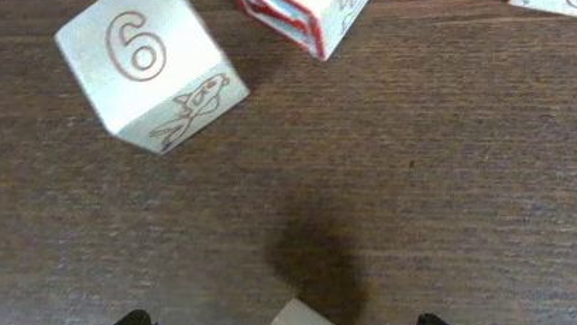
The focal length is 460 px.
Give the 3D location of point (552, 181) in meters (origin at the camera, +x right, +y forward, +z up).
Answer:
(0.067, 0.116, -0.005)

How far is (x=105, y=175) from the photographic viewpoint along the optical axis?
0.134 m

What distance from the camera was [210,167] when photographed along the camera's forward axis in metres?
0.130

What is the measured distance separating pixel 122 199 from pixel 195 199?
0.022 meters

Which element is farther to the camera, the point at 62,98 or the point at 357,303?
the point at 62,98

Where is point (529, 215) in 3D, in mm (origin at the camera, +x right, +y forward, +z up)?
(61, 116, -13)

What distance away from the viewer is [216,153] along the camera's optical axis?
13.0 centimetres

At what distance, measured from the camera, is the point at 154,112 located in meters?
0.107

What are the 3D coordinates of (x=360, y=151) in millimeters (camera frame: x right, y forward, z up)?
(19, 124, 3)

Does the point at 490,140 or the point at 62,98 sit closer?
the point at 490,140

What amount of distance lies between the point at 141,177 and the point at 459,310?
0.305 ft

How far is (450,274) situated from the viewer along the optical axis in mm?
116

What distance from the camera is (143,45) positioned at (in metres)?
0.105

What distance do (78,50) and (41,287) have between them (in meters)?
0.071

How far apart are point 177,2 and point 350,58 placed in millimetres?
50

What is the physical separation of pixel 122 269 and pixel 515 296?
105 millimetres

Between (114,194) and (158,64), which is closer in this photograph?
(158,64)

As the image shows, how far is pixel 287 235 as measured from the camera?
124mm

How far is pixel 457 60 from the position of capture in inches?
4.88

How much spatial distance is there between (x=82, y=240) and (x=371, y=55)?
0.098 m

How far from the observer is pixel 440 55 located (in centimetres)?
12.5
